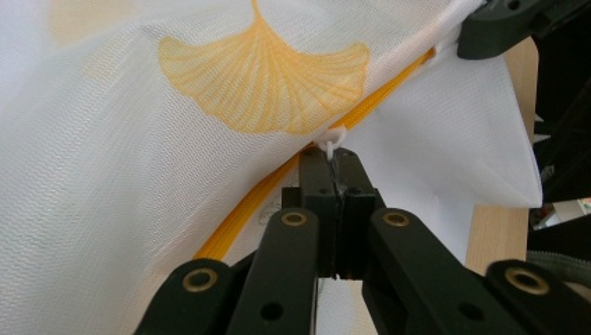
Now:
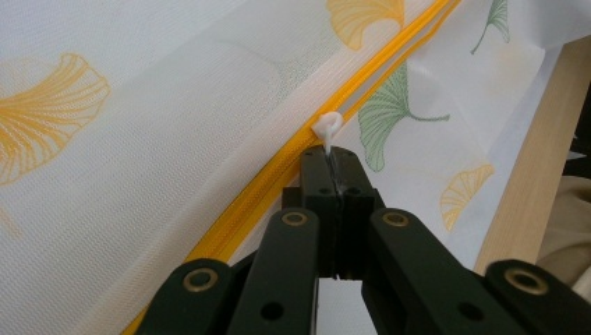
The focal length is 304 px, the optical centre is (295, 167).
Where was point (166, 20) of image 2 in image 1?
out of view
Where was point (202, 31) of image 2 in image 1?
out of view
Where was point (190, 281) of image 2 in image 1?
on the gripper
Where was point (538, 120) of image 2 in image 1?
hidden
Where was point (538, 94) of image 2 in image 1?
hidden
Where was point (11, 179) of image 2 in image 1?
out of view
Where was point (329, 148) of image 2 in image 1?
moved
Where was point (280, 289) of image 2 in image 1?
on the gripper
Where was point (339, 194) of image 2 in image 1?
on the gripper
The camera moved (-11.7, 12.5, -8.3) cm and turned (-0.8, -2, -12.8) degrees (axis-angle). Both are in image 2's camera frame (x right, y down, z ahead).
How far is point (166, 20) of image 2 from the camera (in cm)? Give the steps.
In image 1: out of view, so can't triangulate
Depth ≈ 12.3 cm
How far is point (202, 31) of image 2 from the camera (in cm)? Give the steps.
In image 1: out of view, so can't triangulate
Depth ≈ 12.8 cm
